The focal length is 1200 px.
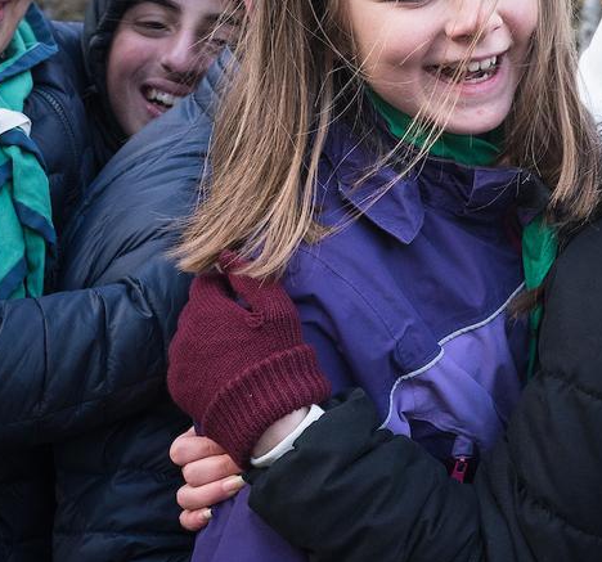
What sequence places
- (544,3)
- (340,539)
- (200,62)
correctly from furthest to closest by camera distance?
(200,62) → (544,3) → (340,539)

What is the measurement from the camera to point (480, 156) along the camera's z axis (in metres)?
1.84

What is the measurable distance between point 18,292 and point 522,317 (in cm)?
83

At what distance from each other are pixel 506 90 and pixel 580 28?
886cm

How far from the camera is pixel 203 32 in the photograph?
2.74m

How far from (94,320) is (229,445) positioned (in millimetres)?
373

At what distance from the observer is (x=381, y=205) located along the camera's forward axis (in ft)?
5.67

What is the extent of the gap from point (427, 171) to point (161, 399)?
54cm

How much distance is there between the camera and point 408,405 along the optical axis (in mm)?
1634

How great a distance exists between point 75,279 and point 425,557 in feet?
2.71

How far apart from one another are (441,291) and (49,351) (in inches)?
22.8

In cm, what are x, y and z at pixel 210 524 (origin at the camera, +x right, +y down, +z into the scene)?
(-13, 34, 167)

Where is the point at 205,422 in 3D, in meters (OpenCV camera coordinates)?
(-0.12, 0.19, 1.58)

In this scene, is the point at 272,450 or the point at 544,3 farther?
the point at 544,3

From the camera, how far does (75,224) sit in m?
2.14

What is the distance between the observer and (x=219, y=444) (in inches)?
62.3

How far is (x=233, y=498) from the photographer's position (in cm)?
165

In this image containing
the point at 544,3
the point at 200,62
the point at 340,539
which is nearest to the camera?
the point at 340,539

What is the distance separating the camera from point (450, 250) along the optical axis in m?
1.77

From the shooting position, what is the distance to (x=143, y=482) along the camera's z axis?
183cm

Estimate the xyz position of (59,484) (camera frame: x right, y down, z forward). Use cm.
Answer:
(-37, 32, 189)

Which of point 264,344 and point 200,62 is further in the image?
point 200,62

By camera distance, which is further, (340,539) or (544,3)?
(544,3)
